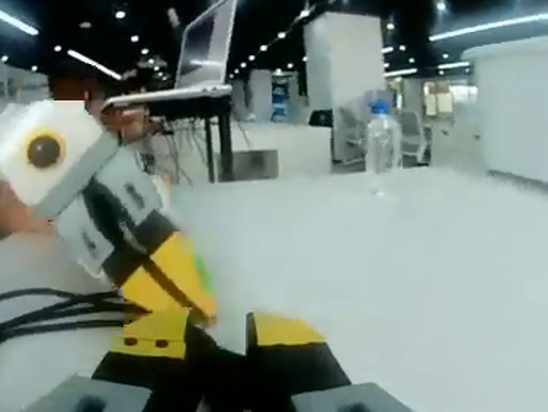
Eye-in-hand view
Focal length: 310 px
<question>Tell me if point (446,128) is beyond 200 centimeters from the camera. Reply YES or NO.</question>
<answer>YES</answer>
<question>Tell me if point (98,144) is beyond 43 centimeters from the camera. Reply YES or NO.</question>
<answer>NO</answer>
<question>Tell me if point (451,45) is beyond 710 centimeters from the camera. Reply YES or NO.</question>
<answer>NO</answer>
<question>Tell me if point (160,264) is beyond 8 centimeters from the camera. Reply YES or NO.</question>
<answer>YES</answer>
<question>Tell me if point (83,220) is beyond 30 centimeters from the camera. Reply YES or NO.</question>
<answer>NO</answer>
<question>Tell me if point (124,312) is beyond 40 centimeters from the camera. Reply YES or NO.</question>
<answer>NO</answer>
